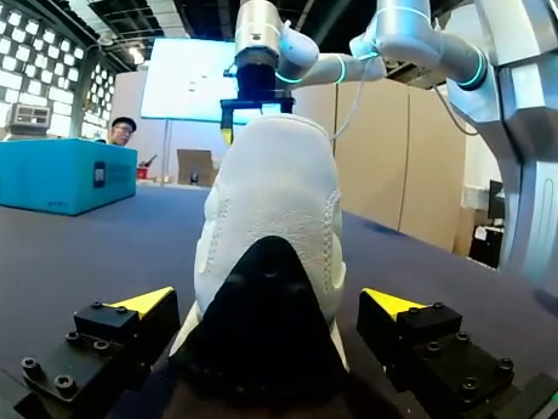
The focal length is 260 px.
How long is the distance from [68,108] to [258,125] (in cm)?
702.6

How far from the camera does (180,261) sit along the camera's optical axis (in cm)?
25.8

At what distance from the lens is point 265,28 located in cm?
42.1

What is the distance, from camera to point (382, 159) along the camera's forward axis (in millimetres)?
2328

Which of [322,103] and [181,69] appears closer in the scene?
[181,69]

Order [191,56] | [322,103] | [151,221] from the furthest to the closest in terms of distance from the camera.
1. [322,103]
2. [191,56]
3. [151,221]

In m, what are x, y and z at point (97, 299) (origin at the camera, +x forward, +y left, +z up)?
(0.149, 0.135, -0.070)

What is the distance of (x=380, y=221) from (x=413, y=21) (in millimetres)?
2266

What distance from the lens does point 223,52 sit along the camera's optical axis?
1.61 m

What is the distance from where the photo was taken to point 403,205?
7.975ft

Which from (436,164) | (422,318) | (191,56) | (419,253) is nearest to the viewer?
(422,318)

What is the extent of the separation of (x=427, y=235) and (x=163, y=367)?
9.732 feet

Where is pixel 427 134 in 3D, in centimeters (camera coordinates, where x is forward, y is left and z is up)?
(232.0, -159.2, 77.5)

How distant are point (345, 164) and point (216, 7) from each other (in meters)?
5.01

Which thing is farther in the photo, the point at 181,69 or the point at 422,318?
the point at 181,69

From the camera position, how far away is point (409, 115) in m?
2.27

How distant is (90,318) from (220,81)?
1879 mm

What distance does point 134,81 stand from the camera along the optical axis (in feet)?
6.84

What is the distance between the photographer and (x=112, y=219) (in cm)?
38.0

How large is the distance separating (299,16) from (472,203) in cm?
519.3

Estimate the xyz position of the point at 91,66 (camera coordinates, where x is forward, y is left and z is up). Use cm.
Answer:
(468.5, 500.7, 376.8)

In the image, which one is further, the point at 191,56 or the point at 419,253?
the point at 191,56

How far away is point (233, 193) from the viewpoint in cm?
9.8
